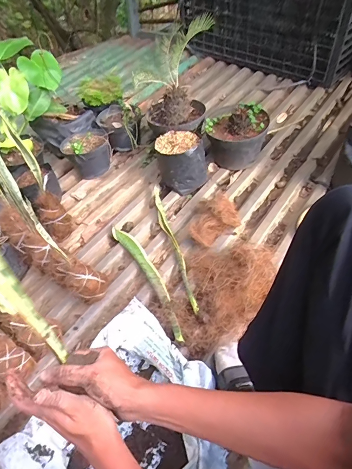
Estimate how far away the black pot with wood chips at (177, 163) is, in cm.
112.6
